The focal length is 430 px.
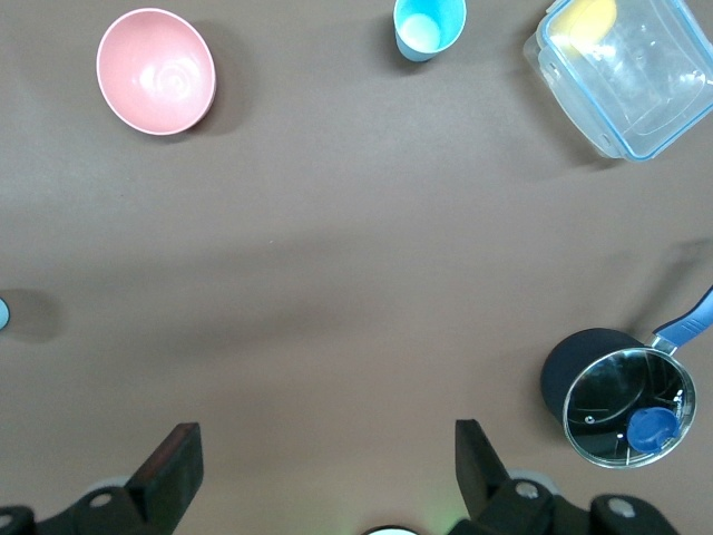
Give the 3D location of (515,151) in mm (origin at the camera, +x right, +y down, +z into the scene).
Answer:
(202, -153, 557)

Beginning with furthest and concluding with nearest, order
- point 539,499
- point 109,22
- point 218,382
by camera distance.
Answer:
point 218,382 > point 109,22 > point 539,499

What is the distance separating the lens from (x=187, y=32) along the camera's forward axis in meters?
0.503

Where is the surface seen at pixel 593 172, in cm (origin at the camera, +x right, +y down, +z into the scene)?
(30.7, -12.8, 56.2)

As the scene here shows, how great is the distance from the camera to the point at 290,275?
59.6 centimetres

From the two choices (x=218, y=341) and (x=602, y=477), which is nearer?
(x=218, y=341)

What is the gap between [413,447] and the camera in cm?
65.5

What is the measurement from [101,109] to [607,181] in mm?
665

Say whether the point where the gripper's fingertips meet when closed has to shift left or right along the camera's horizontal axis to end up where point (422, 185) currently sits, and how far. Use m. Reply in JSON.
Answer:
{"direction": "right", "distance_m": 0.094}

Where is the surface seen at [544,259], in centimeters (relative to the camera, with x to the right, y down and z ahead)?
(25.3, -1.4, 58.9)

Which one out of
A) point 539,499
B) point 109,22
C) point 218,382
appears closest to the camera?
point 539,499

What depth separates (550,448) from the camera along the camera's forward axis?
65.4 centimetres

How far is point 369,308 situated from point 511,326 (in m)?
0.204

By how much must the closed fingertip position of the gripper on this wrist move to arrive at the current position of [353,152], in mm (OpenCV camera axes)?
(4, -211, 395)

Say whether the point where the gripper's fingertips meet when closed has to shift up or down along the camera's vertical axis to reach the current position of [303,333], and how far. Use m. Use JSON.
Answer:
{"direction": "down", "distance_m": 0.032}

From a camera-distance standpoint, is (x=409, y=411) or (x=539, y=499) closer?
(x=539, y=499)

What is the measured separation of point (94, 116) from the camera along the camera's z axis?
0.551 metres

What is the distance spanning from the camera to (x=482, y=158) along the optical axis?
55.9 cm

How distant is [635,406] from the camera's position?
1.967ft

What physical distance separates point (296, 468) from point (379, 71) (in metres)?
0.583

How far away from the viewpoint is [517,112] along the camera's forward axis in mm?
546

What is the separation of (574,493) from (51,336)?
0.825m

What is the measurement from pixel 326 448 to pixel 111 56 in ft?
1.968

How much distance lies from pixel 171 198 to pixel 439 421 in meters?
0.497

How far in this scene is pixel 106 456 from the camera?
662mm

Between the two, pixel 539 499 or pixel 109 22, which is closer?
pixel 539 499

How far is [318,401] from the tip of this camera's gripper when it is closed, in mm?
497
